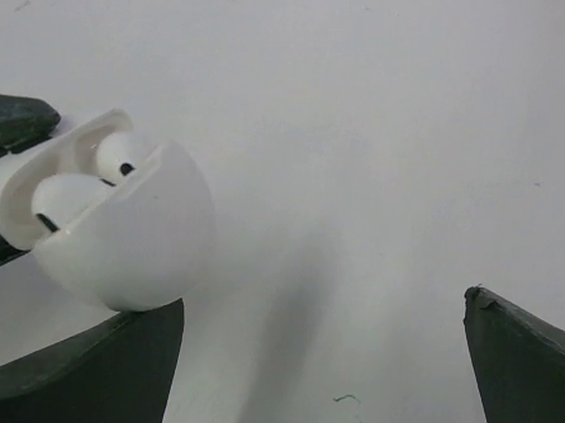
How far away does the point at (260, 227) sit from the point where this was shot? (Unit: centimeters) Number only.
24.0
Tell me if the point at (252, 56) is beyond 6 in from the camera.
Yes.
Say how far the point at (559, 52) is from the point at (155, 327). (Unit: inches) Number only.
12.2
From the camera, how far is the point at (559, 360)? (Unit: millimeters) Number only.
84
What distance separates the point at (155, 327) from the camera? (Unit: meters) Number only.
0.127
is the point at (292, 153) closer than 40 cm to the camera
Yes.
